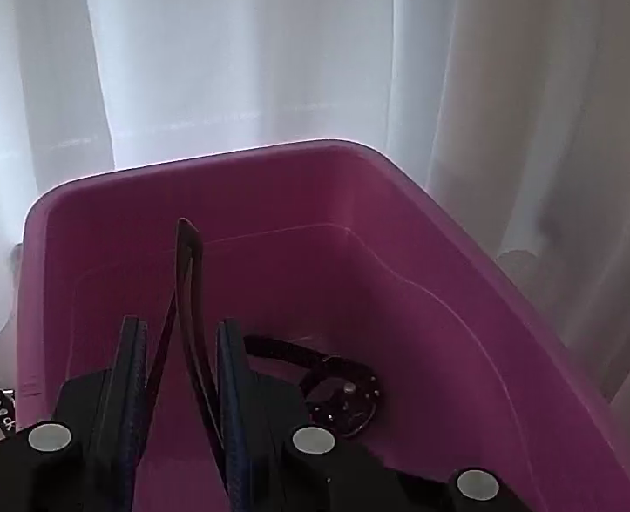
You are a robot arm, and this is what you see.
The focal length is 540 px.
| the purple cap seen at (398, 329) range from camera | Not in frame. |
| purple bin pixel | (350, 178) |
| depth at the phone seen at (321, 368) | Not in frame. |
